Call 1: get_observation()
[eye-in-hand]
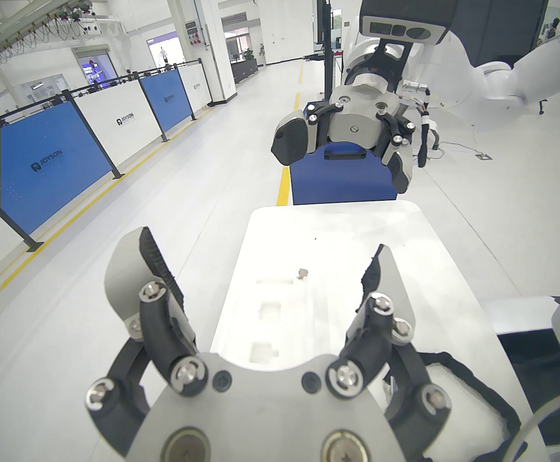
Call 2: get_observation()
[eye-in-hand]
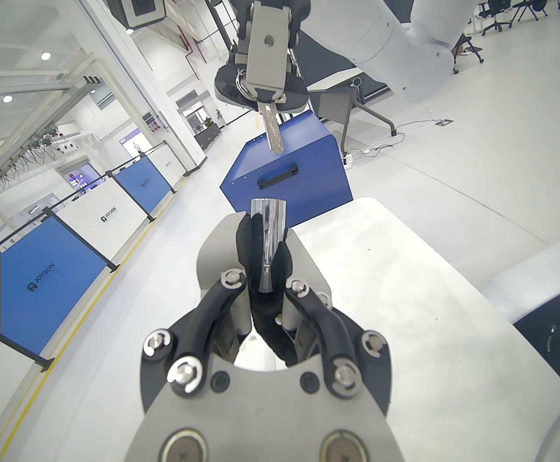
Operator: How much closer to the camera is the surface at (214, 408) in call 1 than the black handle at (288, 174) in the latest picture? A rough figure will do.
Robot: 0.6m
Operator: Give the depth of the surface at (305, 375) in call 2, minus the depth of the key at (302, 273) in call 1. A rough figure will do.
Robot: -0.5m
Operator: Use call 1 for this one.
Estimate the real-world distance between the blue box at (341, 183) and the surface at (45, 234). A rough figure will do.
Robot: 3.1m
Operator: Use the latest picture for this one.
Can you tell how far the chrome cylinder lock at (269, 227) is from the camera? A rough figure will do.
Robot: 0.1m
